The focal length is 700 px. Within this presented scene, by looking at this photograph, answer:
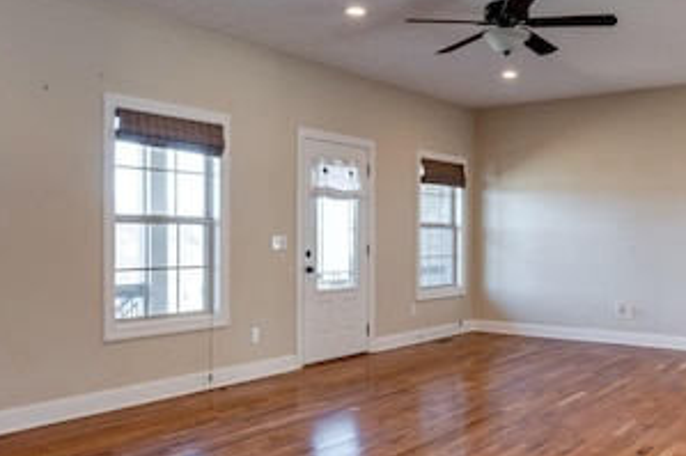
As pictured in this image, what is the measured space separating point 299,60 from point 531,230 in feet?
11.5

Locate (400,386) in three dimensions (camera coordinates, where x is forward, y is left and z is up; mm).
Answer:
(5524, -473, -1258)

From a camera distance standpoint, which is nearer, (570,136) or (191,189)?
(191,189)

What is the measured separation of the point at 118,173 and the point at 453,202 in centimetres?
439

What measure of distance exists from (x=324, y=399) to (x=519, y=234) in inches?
156

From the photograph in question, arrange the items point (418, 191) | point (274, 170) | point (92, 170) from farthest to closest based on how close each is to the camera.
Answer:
point (418, 191) > point (274, 170) > point (92, 170)

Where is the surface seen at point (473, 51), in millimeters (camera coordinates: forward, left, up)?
(5849, -1121, 1490)

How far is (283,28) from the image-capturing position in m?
5.45

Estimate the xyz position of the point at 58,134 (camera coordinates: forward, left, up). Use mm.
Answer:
(4729, 1800, 602)

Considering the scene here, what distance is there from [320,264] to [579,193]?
10.4ft

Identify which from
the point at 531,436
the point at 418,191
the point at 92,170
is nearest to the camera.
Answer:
the point at 531,436

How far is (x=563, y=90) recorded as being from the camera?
7.32m

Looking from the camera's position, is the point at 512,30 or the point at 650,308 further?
the point at 650,308

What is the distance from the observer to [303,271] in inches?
251

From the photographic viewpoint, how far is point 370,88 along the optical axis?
7.07 m

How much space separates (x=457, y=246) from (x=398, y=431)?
14.4ft

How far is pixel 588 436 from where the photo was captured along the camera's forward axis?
4.03m

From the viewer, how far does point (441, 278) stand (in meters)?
8.18

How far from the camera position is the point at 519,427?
4.27 metres

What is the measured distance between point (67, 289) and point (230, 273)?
1.31 metres

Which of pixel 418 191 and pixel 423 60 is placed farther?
pixel 418 191

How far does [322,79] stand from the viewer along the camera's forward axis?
6.55 metres

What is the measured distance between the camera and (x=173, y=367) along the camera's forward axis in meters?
5.34
